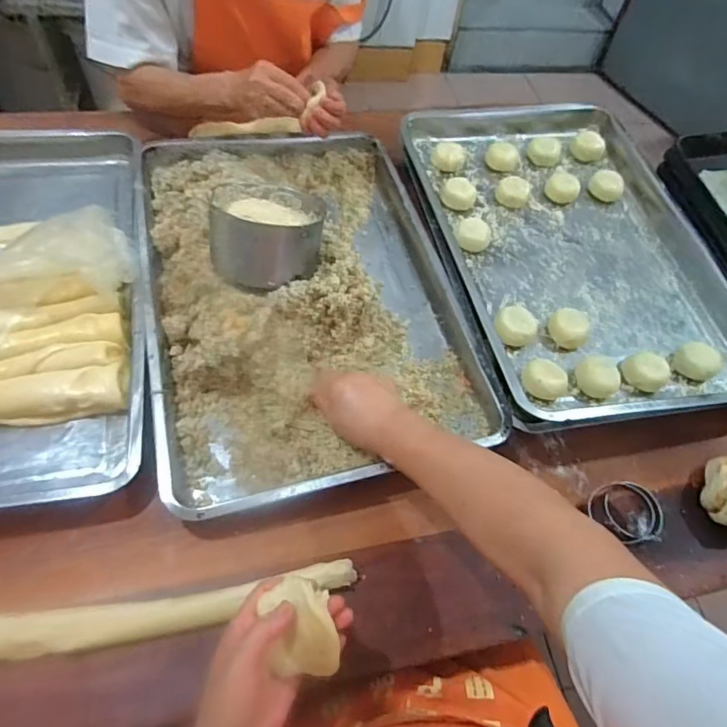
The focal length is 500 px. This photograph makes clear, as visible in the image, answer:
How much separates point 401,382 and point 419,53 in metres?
2.08

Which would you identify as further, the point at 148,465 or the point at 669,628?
the point at 148,465

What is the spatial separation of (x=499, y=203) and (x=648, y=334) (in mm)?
306

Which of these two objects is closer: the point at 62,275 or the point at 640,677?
the point at 640,677

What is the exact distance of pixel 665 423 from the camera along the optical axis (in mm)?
641

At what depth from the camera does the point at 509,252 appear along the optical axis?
2.516ft

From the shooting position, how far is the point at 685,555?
55.4cm

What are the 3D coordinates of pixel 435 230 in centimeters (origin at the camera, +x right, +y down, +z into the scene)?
(10.2, -18.6, 73.0)

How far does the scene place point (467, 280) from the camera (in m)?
0.66

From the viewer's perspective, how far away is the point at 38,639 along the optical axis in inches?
17.82

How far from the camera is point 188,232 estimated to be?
0.68 meters

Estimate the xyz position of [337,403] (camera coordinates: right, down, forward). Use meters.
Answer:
(-0.029, 0.046, 0.559)

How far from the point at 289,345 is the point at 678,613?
463 millimetres

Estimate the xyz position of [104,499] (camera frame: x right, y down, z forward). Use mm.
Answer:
(-277, 147, 528)

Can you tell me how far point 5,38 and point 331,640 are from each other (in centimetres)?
189.3

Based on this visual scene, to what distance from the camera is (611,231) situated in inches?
31.98

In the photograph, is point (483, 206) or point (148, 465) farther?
point (483, 206)

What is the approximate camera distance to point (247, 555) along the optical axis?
0.52 metres

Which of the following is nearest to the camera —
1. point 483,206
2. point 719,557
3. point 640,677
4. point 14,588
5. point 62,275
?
point 640,677

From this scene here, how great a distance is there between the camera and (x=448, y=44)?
2278mm

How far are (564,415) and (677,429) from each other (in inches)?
8.14

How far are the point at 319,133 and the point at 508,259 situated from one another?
0.33 m

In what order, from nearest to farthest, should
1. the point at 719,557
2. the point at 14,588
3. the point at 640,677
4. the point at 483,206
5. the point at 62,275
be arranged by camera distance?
the point at 640,677 → the point at 14,588 → the point at 719,557 → the point at 62,275 → the point at 483,206
